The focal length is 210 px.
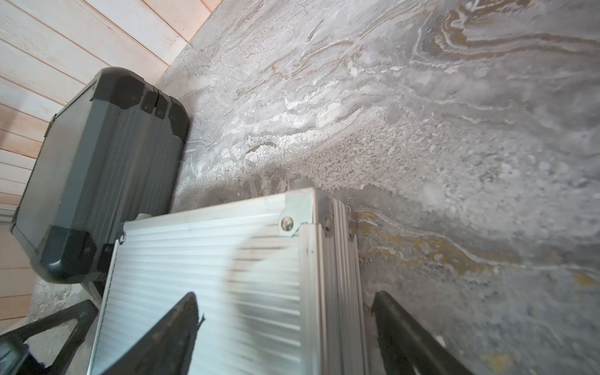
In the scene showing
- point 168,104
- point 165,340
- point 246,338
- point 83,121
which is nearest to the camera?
point 165,340

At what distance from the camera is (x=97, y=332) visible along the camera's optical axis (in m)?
0.177

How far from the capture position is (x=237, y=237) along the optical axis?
0.118 metres

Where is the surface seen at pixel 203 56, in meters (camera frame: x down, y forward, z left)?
(-0.192, 0.337, 0.136)

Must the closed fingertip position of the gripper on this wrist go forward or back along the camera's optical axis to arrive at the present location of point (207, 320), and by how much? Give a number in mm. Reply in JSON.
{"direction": "forward", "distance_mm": 21}

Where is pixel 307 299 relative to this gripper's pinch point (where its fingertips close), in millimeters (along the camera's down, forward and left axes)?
(-6, -7, -7)

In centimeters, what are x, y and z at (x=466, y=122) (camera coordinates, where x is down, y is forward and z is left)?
(-3.5, 12.3, -10.5)

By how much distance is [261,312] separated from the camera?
9.9 cm

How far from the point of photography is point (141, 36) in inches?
15.23

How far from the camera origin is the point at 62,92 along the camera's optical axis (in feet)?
1.402

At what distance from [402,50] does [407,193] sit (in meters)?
0.101

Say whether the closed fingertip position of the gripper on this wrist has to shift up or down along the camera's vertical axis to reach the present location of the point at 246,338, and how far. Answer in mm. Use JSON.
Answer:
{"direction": "down", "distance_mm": 18}

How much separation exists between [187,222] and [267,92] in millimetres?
150

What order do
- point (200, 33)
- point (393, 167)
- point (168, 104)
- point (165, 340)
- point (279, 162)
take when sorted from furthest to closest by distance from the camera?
point (200, 33) > point (168, 104) > point (279, 162) > point (393, 167) > point (165, 340)

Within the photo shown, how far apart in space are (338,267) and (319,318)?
0.082 feet

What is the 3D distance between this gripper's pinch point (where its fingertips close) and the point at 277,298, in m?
0.007

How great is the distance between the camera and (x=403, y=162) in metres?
0.136

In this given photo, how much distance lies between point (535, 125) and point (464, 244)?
66 millimetres

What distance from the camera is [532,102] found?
0.358ft

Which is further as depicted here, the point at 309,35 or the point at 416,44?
the point at 309,35

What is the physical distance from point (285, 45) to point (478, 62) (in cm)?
17.2

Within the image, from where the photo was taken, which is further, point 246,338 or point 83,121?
point 83,121

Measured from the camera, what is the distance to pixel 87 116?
21.6 centimetres

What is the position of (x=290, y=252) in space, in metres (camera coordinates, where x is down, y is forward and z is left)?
(0.029, 0.099, -0.001)

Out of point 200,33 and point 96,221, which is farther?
point 200,33

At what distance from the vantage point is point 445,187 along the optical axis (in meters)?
0.121

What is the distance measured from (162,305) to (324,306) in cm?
11.5
